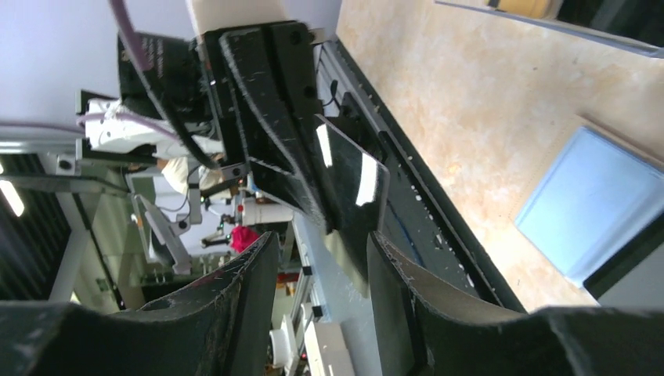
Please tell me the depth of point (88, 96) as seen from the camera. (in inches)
17.2 inches
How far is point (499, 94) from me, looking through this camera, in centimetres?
31.3 centimetres
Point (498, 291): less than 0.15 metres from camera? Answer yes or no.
No
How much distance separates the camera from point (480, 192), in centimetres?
34.1 centimetres
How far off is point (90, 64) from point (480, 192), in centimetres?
76.9 centimetres
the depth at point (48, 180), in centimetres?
75.1 centimetres
